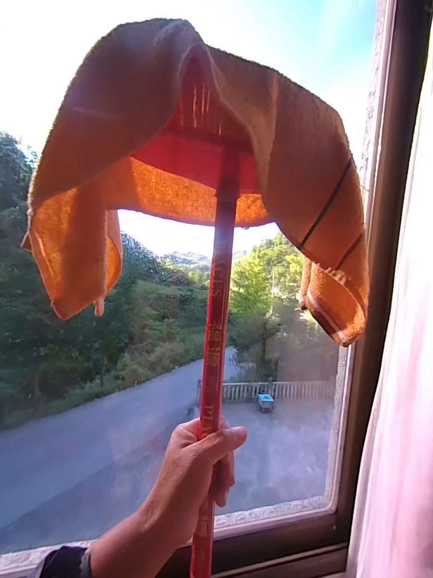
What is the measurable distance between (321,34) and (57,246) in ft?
3.160

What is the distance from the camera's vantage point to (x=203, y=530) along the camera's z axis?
0.271 meters

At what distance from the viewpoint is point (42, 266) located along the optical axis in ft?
0.697

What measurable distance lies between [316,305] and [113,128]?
28.2cm

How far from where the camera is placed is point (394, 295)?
1.554ft

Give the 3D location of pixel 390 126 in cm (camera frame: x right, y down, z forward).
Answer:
(34.0, -31.7, 52.2)

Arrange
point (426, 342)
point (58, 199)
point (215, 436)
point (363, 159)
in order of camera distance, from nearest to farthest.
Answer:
point (58, 199)
point (215, 436)
point (426, 342)
point (363, 159)

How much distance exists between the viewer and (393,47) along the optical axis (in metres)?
0.510

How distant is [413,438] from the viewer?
0.394 meters

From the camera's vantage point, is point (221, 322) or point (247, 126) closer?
point (247, 126)

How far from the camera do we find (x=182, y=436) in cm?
27.5

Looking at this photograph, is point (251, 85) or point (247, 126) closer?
point (247, 126)

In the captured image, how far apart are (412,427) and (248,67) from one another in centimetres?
52.0

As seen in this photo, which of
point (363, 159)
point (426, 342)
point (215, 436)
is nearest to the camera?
point (215, 436)

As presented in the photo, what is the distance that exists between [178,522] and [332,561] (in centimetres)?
51.5

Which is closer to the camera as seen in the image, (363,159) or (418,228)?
(418,228)

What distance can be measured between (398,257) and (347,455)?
420 mm

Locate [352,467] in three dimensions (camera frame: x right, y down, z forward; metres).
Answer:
(0.279, 0.366, 0.547)

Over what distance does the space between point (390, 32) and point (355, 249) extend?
53.1cm

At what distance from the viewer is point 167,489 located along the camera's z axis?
0.239m

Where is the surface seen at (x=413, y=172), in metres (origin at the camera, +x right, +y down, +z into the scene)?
(0.343, -0.203, 0.466)

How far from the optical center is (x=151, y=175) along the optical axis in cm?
32.4

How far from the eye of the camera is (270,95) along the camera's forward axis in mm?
265
